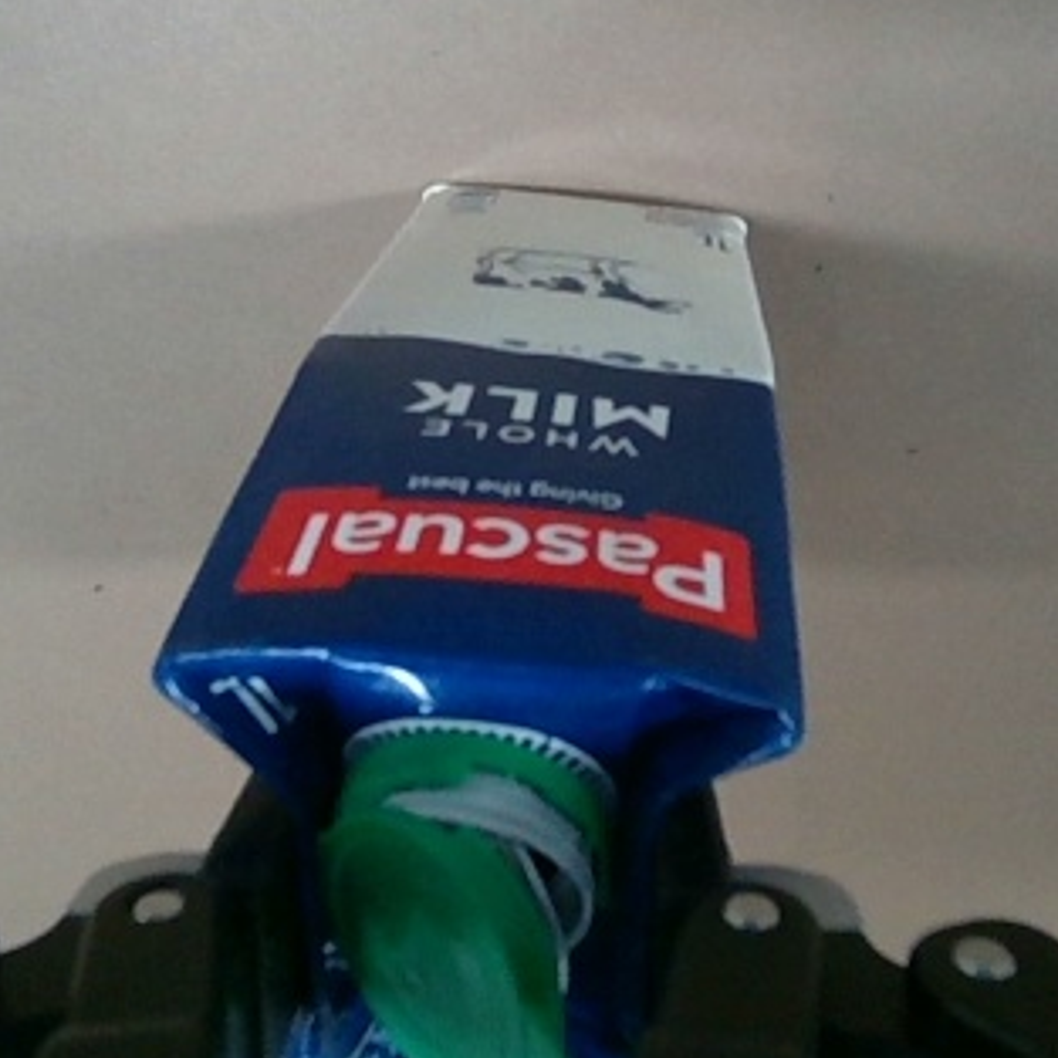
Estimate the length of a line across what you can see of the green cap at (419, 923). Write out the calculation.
Actual span ≈ 2.5 cm
Edge pixels: (324, 908), (575, 949)
Span in pixels = √((575 − 324)² + (949 − 908)²) = 254 px
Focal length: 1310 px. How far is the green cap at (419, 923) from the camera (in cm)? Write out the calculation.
Depth = focal length × actual span / span in pixels = 1310 × 2.5 / 254 = 12.9 cm
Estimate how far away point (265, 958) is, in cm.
12.6
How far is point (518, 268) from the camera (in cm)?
23.5
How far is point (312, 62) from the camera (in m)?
0.300
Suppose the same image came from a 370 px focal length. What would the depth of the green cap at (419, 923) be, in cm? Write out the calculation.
Depth = focal length × actual span / span in pixels = 370 × 2.5 / 254 = 3.6 cm
